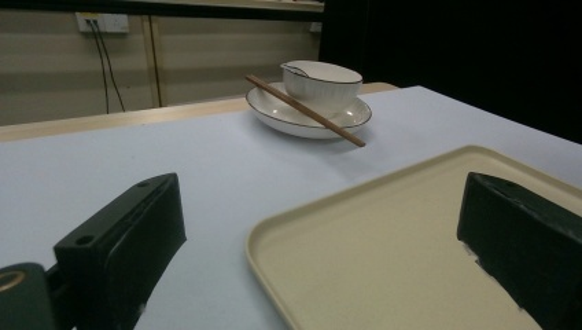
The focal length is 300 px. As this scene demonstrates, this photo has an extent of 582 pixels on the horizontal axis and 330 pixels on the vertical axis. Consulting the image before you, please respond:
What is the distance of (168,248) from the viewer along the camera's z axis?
82 mm

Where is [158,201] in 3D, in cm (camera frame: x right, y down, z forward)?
(-3.5, 0.9, 7.8)

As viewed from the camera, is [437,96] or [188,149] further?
[437,96]

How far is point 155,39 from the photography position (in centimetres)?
130.4

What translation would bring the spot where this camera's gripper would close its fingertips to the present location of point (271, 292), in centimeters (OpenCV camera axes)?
(-2.2, 7.2, 7.3)

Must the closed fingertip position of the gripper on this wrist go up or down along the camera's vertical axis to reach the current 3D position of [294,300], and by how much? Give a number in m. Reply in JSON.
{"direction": "down", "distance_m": 0.081}

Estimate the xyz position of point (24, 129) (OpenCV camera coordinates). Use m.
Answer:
(-0.351, -0.046, 0.388)

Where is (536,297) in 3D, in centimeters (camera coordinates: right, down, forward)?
(5.4, 2.9, 6.6)

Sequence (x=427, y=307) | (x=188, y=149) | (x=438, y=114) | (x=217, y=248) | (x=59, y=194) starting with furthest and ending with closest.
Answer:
(x=438, y=114), (x=188, y=149), (x=59, y=194), (x=217, y=248), (x=427, y=307)

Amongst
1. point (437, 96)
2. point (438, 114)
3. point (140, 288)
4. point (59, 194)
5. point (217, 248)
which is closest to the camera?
point (140, 288)

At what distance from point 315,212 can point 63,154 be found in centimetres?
26.8

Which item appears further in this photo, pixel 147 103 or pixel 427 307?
pixel 147 103

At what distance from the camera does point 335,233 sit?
9.87 inches

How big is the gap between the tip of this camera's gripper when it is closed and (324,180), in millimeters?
212

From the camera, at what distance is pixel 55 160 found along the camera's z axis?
0.299 m

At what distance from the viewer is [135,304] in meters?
0.066

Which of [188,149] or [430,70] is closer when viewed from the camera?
[188,149]

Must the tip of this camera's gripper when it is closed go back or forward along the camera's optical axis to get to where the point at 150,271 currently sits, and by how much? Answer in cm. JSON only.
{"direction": "back", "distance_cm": 4.1}

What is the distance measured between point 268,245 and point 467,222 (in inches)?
6.51

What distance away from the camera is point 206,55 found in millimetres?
1471

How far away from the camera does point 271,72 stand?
173.7 cm

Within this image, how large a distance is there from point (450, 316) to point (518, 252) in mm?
160

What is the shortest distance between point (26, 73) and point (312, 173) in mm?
1309

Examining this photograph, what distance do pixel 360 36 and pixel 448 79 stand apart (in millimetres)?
490

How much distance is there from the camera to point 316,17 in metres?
1.417

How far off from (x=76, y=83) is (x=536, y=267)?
151.0 centimetres

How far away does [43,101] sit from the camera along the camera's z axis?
117.0 cm
